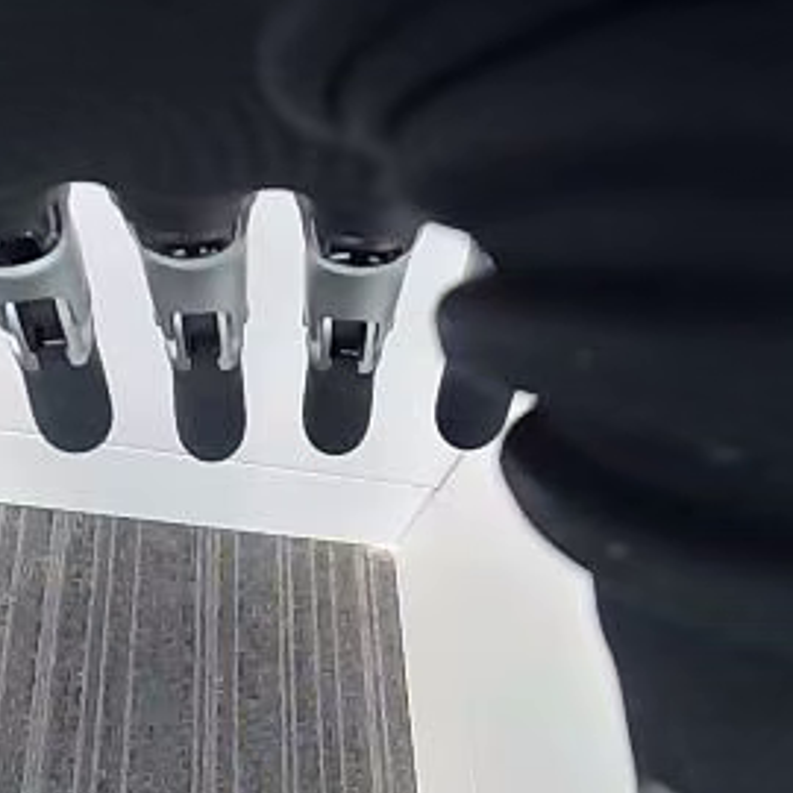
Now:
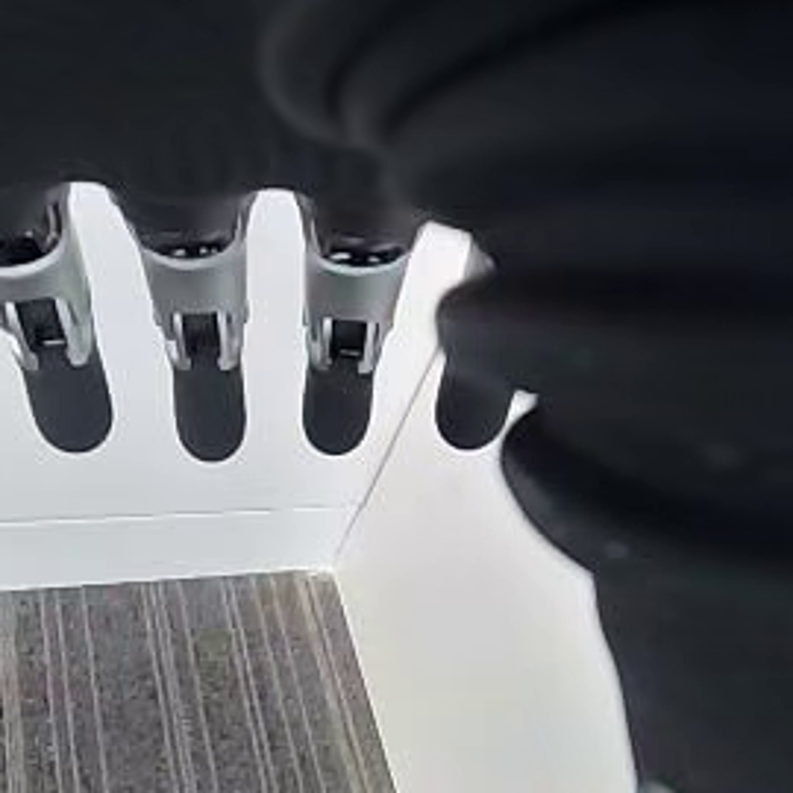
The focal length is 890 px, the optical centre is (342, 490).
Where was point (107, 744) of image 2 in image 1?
[136, 680]
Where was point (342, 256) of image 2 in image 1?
on the gripper
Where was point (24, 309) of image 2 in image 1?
on the gripper
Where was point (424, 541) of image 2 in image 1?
[491, 535]
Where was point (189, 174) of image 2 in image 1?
on the gripper
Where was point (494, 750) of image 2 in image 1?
[527, 762]
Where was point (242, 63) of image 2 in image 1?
on the gripper
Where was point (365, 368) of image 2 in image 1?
on the gripper
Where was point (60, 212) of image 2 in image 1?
on the gripper
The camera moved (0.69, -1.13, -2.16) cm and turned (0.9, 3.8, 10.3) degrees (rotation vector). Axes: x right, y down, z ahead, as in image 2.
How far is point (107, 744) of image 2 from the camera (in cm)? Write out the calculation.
In image 1: (136, 680)
Lens distortion: small
With the camera's turn undone = (136, 680) rotated by (-0.9, -3.8, -10.3) degrees = (112, 738)
Parallax in y = 738 - 744 = -6 px, too small to triangulate
Depth ≈ 67.3 cm
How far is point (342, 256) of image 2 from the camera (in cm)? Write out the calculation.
In image 1: it moves with the camera, so can't triangulate
Depth ≈ 15.1 cm
